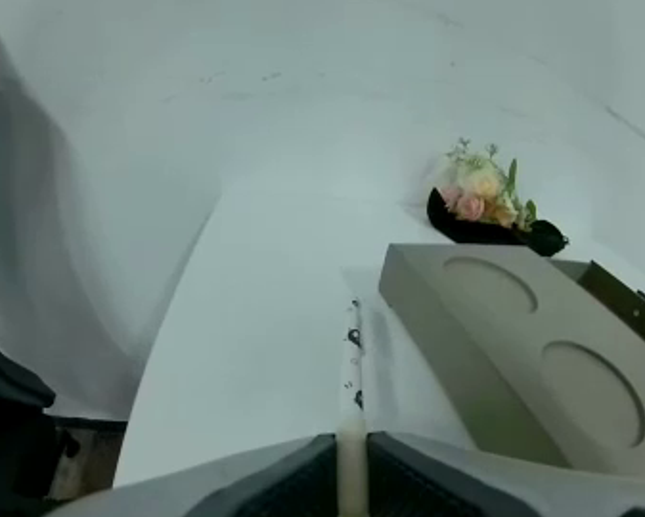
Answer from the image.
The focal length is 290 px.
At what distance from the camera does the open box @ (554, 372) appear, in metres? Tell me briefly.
The camera sees the open box @ (554, 372) at a depth of 0.131 metres.
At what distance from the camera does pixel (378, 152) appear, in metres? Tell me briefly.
The camera sees pixel (378, 152) at a depth of 0.464 metres.
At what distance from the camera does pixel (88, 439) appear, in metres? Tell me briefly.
The camera sees pixel (88, 439) at a depth of 0.823 metres.
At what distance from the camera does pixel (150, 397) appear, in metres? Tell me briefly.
The camera sees pixel (150, 397) at a depth of 0.155 metres.
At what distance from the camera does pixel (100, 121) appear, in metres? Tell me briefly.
The camera sees pixel (100, 121) at a depth of 0.374 metres.
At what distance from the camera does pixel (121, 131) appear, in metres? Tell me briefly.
The camera sees pixel (121, 131) at a depth of 0.388 metres.
